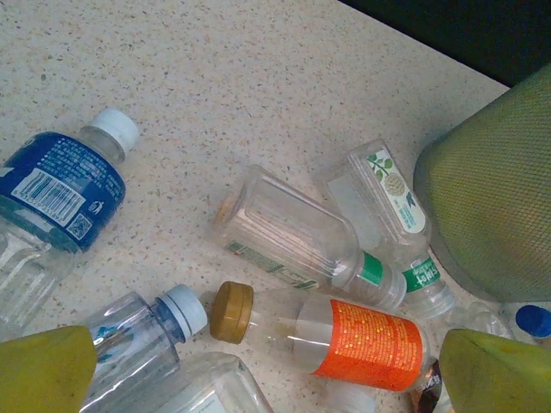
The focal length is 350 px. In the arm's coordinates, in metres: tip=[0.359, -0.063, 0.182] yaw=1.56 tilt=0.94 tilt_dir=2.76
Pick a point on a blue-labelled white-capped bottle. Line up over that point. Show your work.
Blue-labelled white-capped bottle: at (57, 192)
Where the gripper would land: (167, 351)
Offset right in the image ≈ -0.070 m
Offset up in the image ≈ 0.077 m
Image right, in the arm's axes = (cos(yaw), sin(yaw)) = (cos(1.56), sin(1.56)) = (0.011, 1.000)
Image up, in the arm's axes = (-sin(yaw), cos(yaw)) = (-1.000, 0.011)
Move = offset right × image right + offset up × image up = -0.070 × (0.011, 1.000) + 0.077 × (-1.000, 0.011) = (-0.078, -0.069) m
Target = tip + move = (0.359, -0.063) + (-0.078, -0.069) = (0.281, -0.132) m
Length of the move = √((-0.078)² + (-0.069)²) = 0.104 m
Lined up to begin with (within 0.02 m)? 0.104 ≥ 0.02, so no
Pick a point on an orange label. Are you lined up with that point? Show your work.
Orange label: at (375, 350)
Where the gripper would land: (167, 351)
Offset right in the image ≈ 0.137 m
Offset up in the image ≈ 0.002 m
Image right, in the arm's axes = (cos(yaw), sin(yaw)) = (cos(1.56), sin(1.56)) = (0.011, 1.000)
Image up, in the arm's axes = (-sin(yaw), cos(yaw)) = (-1.000, 0.011)
Move = offset right × image right + offset up × image up = 0.137 × (0.011, 1.000) + 0.002 × (-1.000, 0.011) = (0.000, 0.137) m
Target = tip + move = (0.359, -0.063) + (0.000, 0.137) = (0.359, 0.074) m
Length of the move = √(0.000² + 0.137²) = 0.137 m
Lined up (within 0.02 m)? 0.137 ≥ 0.02, so no
